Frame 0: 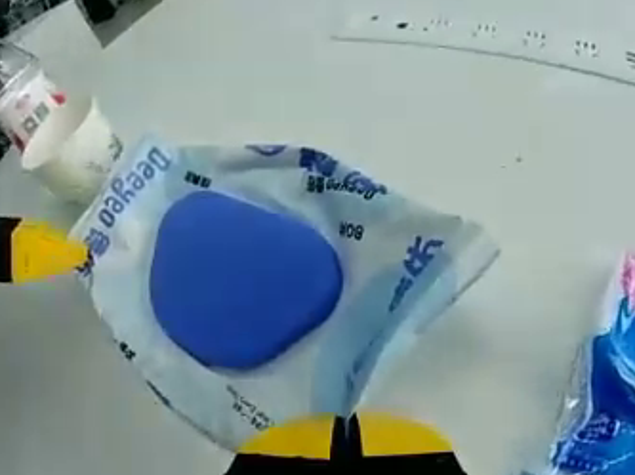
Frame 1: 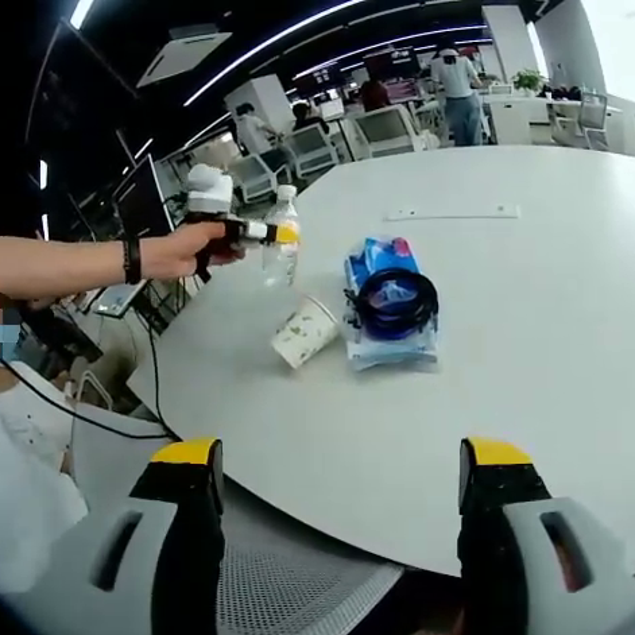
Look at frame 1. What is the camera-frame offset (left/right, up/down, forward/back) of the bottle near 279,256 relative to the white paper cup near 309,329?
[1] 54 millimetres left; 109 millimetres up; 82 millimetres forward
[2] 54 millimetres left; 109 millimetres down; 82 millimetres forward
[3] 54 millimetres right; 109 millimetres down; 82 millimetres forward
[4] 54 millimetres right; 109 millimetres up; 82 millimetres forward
[1] 54 millimetres left; 109 millimetres up; 82 millimetres forward

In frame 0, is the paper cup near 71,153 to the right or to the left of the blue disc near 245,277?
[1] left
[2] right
[1] left

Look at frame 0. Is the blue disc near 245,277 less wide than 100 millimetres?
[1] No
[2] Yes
[2] Yes

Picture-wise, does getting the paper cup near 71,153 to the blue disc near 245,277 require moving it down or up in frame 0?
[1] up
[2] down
[2] down

